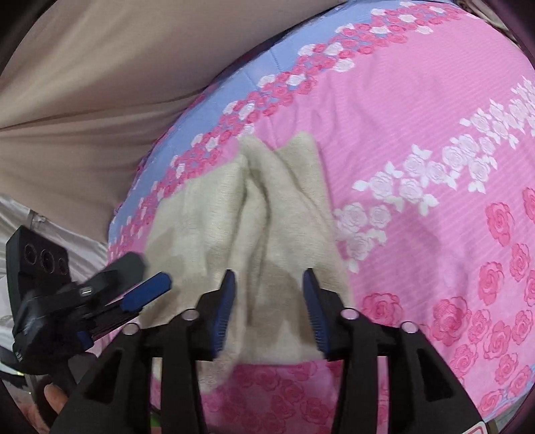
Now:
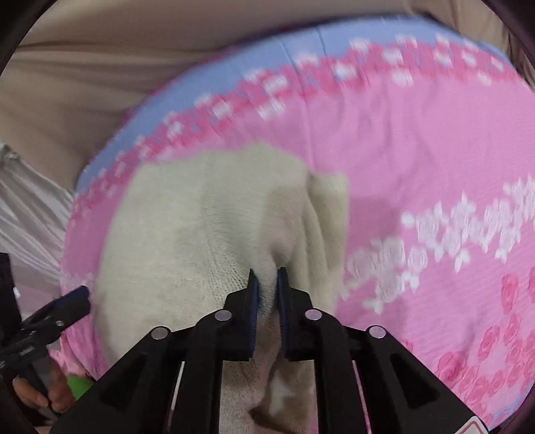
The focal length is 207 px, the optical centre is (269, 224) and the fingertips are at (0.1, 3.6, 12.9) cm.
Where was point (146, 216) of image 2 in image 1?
[169, 244]
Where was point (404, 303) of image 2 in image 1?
[376, 258]
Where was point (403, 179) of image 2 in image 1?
[352, 154]
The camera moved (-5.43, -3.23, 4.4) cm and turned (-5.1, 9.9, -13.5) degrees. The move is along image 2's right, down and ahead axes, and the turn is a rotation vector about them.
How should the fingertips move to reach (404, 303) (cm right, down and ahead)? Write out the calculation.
Match in image 1: (376, 258)
Lens distortion: too large to triangulate
Depth ≈ 13.3 cm
Right of the camera ≈ 10.9 cm
Down from the camera ≈ 6.4 cm
From the fingertips = (right, down, depth) - fingertips = (10.9, 6.4, 13.3) - (0.1, 3.6, 12.9) = (10.8, 2.8, 0.4) cm
Between the fingers? no
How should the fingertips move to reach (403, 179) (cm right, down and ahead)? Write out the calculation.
Match in image 1: (352, 154)
Lens distortion: too large to triangulate
Depth ≈ 16.2 cm
Right of the camera ≈ 12.6 cm
Down from the camera ≈ -4.3 cm
From the fingertips = (right, down, depth) - fingertips = (12.6, -4.3, 16.2) - (0.1, 3.6, 12.9) = (12.5, -7.9, 3.3) cm
Between the fingers? no
